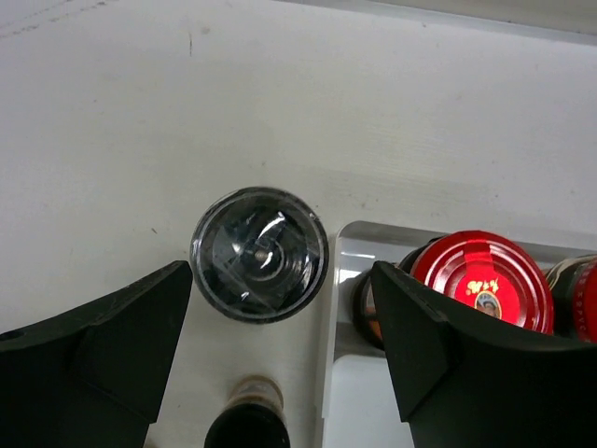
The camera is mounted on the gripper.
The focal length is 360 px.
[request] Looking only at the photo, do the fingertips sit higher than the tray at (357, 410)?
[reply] Yes
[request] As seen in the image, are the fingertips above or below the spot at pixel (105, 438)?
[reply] Above
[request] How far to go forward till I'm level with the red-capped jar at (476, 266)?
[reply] Around 0.008 metres
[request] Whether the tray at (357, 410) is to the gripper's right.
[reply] Yes
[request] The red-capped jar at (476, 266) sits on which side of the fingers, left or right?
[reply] Right
